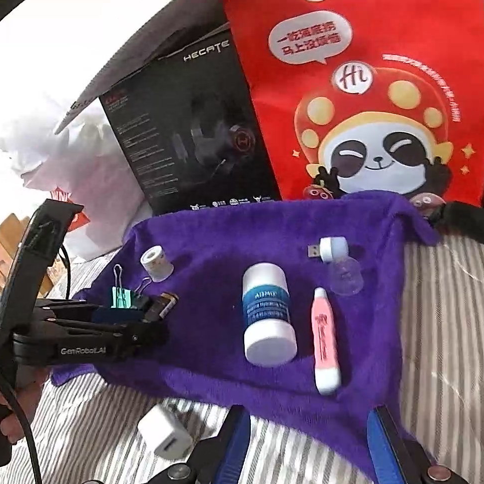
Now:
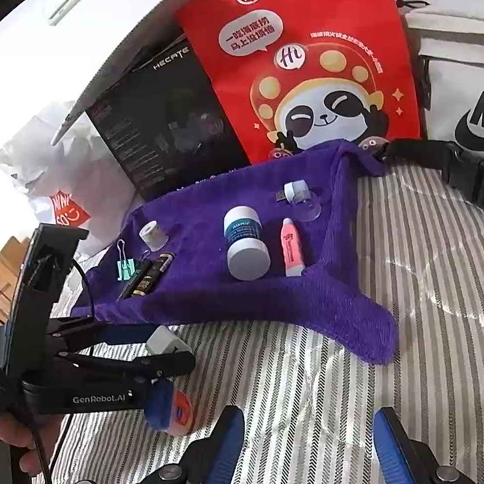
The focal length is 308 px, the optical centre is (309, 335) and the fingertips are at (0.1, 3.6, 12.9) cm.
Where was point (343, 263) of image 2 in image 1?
[388, 389]
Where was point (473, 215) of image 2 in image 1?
out of view
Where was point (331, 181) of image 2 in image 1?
[377, 245]
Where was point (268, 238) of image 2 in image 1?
[294, 308]
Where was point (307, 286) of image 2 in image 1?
[342, 415]
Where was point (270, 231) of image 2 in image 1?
[297, 294]
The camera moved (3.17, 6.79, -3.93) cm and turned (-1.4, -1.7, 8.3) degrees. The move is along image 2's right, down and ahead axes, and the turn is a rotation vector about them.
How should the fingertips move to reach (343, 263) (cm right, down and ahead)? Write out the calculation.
Match in image 1: (388, 389)
Lens distortion: small
Corrected for the turn = (388, 389) rotated by (1.4, 1.7, -8.3) degrees = (404, 369)
Shift in y = 369 − 263 = 106 px
Pixels from centre = 369 − 335 = 34 px
Depth = (focal length × move down − pixels from centre × move ahead) ÷ shift = (308 × 6.79 − 34 × (-3.93)) ÷ 106 = (2091.32 − (-133.62)) ÷ 106 = 2224.94 ÷ 106 = 21.0 cm
Right of the camera = (x − centre x) × depth ÷ focal length = (343 − 309) × 21.0 ÷ 308 = 2.3 cm
Down from the camera = (y − centre y) × depth ÷ focal length = (263 − 335) × 21.0 ÷ 308 = -4.9 cm
Offset = (right, down, depth) − fingertips = (2.3, -4.9, 21.0) − (0.1, 3.6, 12.9) = (2.2, -8.5, 8.1) cm
If I closed now, would that point be between the fingertips? no
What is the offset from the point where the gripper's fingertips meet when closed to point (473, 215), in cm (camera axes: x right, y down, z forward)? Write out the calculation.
Match in image 1: out of view, so can't triangulate
Estimated depth ≈ 23.8 cm
Right of the camera ≈ 15.1 cm
Down from the camera ≈ -11.0 cm
Offset = (right, down, depth) − fingertips = (15.1, -11.0, 23.8) − (0.1, 3.6, 12.9) = (15.0, -14.6, 10.9) cm
If I closed now, would that point be between the fingertips? no
